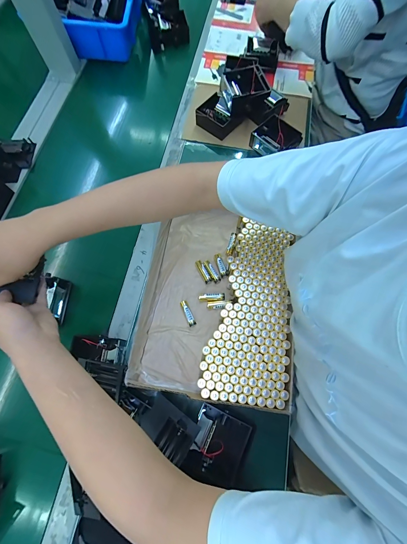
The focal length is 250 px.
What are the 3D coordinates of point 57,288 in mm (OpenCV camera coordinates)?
(-279, 32, 473)

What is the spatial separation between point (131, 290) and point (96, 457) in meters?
0.278

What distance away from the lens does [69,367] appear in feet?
1.056

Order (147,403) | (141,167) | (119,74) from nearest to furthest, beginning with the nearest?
(147,403) < (119,74) < (141,167)

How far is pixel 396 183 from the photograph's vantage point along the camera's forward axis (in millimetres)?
216

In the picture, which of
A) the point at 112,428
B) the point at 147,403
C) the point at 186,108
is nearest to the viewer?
the point at 112,428

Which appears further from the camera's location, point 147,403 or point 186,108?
point 186,108

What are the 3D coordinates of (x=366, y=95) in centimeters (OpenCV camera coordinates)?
(49.9, -54.0, 76.2)

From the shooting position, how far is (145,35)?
846mm

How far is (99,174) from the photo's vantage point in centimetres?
103.0

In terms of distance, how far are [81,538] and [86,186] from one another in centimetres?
104.4

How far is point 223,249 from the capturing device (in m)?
0.510

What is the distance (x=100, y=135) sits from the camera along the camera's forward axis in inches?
36.23

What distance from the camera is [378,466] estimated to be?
0.196 m

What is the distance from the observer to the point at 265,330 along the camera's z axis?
1.352ft

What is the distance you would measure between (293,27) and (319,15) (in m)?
0.053

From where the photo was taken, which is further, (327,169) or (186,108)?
(186,108)

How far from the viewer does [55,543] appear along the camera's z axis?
14.14 inches

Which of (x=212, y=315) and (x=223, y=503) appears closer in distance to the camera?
(x=223, y=503)

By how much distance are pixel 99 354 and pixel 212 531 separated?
0.299m

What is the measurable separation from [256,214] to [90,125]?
84.1 cm

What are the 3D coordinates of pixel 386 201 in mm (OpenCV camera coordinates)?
(164, -63, 223)

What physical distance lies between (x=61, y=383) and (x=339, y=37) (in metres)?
0.809
